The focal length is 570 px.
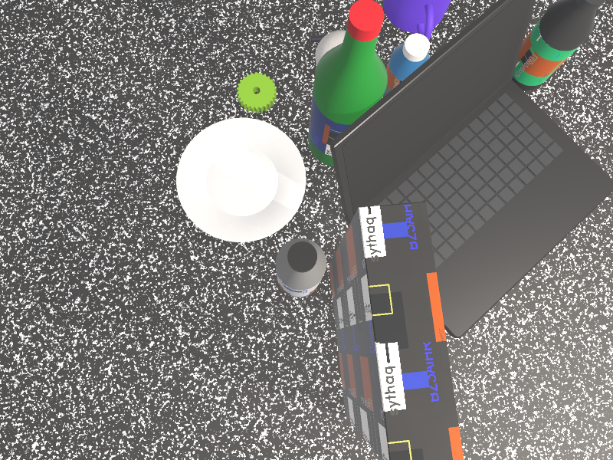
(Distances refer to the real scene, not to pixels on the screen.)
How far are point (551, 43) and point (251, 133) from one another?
388mm

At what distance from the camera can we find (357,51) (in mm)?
514

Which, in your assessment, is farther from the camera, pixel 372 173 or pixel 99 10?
pixel 99 10

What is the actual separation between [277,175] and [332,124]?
152 mm

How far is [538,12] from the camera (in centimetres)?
82.7

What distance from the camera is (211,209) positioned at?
74.4 centimetres

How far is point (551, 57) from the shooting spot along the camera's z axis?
0.710 metres

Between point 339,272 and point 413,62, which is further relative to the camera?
point 413,62

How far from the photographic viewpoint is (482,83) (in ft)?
2.380

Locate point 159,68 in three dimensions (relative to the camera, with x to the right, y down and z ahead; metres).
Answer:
(-0.203, -0.223, 0.789)

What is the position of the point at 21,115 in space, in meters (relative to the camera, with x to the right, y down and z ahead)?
(-0.384, -0.154, 0.768)

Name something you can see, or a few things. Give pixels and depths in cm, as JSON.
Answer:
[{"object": "plate", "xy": [240, 179], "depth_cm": 75.7}, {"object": "box", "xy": [394, 335], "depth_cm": 41.9}, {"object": "bottle", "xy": [299, 267], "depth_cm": 57.0}, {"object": "laptop", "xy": [472, 165], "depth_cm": 76.4}]

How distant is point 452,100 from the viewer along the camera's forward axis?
0.698m

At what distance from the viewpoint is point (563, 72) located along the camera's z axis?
809 mm

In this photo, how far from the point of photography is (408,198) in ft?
2.465

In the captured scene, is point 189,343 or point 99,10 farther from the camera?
point 99,10

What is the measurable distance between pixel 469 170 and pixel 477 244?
0.100m

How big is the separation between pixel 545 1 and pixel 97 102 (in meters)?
0.654
